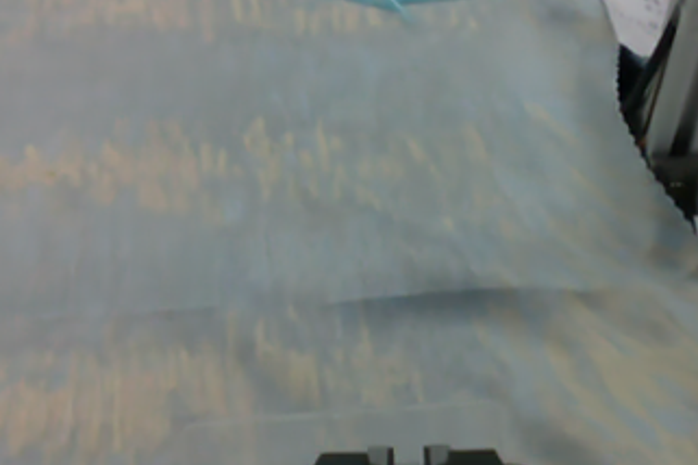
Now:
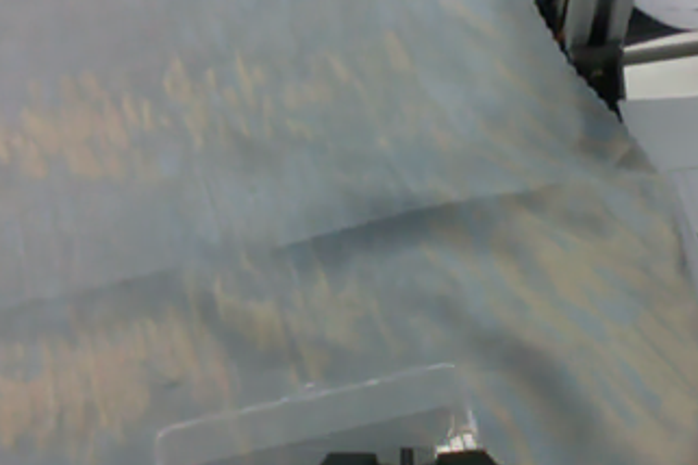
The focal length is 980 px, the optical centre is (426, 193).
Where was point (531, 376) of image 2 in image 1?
out of view
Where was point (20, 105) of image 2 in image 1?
[102, 137]
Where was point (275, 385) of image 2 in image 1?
[300, 437]
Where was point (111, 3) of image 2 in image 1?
[208, 63]
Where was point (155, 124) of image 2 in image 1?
[227, 173]
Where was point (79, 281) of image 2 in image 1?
[123, 304]
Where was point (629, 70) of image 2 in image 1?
out of view
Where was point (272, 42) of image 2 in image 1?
[355, 118]
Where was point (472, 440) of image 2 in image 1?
out of view
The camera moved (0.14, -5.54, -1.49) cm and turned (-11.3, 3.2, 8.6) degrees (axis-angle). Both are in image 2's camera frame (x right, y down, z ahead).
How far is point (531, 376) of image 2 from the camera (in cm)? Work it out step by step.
In image 1: out of view, so can't triangulate
Depth ≈ 42.8 cm
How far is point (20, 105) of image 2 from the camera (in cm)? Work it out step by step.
In image 1: (102, 137)
Lens distortion: small
With the camera's turn undone = (102, 137) rotated by (11.3, -3.2, -8.6) degrees = (11, -8)
Parallax in y = -8 - 105 = -113 px
Pixels from centre = -8 - 193 = -201 px
Depth = (focal length * move down - pixels from centre * move ahead) / parallax = (980 * (-5.54) - (-201) * (-1.49)) / (-113) = (-5429.2 - 299.49) / (-113) = -5728.69 / (-113) = 50.7 cm
